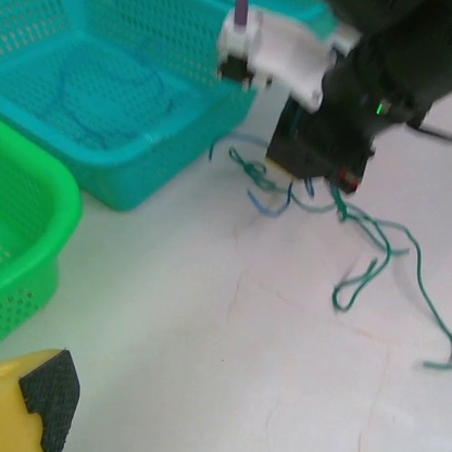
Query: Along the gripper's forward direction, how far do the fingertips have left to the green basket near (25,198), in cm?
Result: 22.2 cm
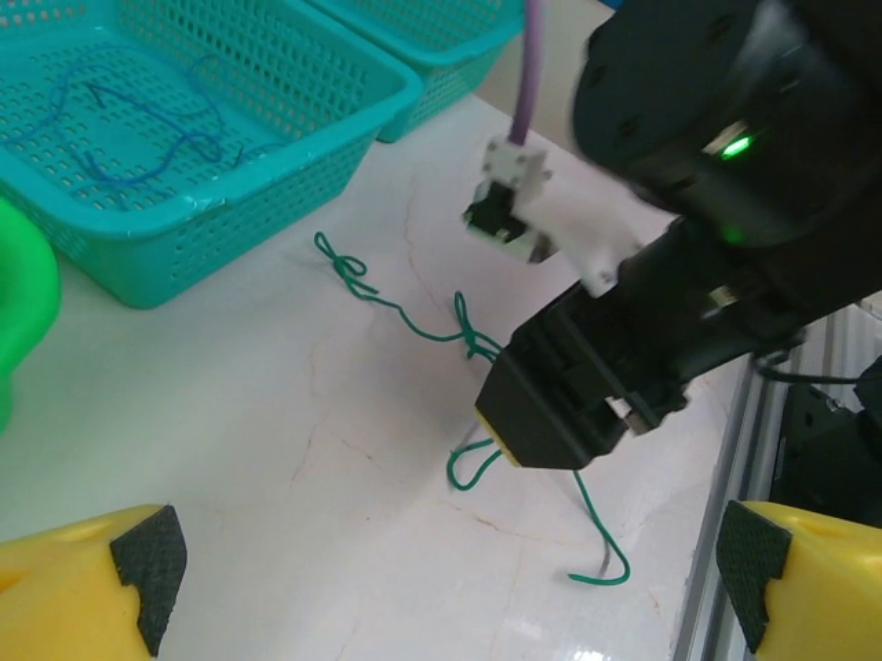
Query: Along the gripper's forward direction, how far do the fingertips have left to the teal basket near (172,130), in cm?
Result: 38.0 cm
